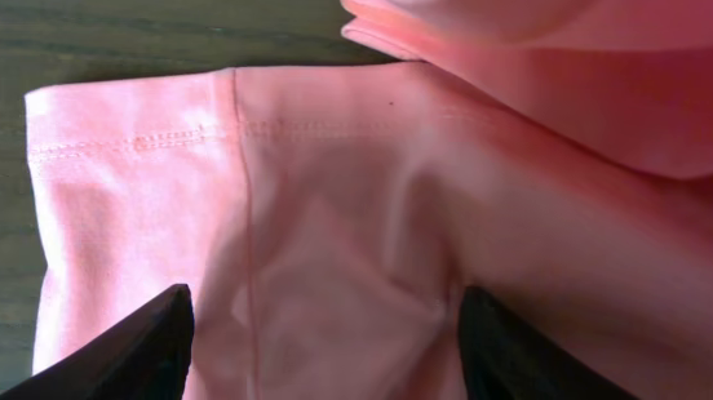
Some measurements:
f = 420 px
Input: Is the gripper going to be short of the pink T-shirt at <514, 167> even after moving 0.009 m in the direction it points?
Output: Yes.
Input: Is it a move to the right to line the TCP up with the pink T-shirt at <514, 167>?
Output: Yes.
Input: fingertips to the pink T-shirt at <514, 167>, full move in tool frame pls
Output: Right: 0.045 m, up: 0.029 m, forward: 0.019 m.
